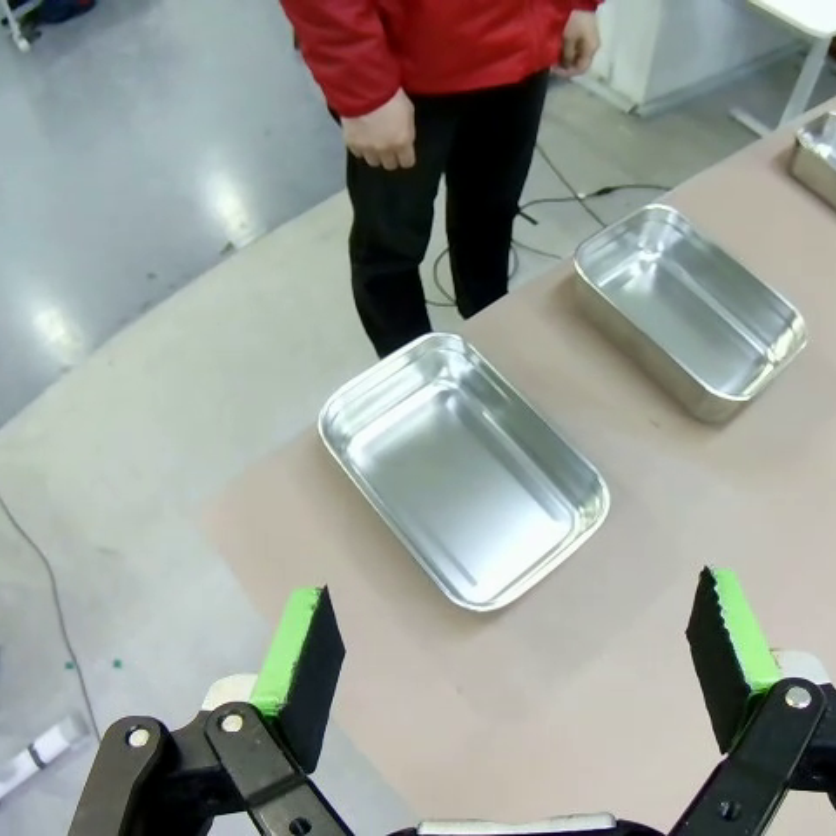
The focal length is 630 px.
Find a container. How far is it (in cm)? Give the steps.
Location: (492, 500)
Endpoints: (390, 525), (532, 409)
Size in the image = sqrt((532 - 390)^2 + (525 - 409)^2) = 183 px
Real size: about 13.0 cm
Distance = focal length * real size / size in the image = 630 * 13.0 / 183 = 44.8 cm
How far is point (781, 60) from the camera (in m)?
2.323
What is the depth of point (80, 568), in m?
1.306
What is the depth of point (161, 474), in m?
1.427
